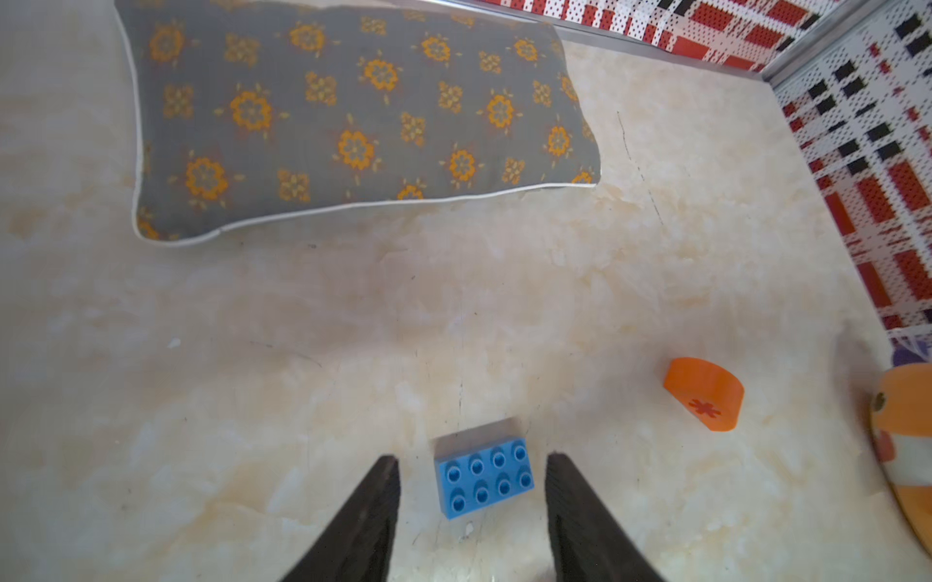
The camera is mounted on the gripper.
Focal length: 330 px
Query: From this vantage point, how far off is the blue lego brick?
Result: 221mm
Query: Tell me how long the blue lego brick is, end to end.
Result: 66mm
